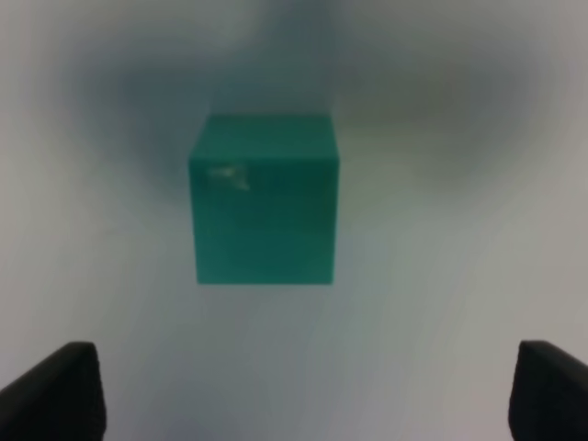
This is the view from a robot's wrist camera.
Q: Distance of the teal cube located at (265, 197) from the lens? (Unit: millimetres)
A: 136 mm
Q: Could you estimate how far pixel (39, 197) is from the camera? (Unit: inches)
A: 6.2 in
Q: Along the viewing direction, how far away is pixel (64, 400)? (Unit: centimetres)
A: 9.9 cm
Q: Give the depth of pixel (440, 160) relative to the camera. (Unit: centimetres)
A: 15.6 cm
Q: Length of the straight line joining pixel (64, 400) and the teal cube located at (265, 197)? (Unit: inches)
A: 2.4 in
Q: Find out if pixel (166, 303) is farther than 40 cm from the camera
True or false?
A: false
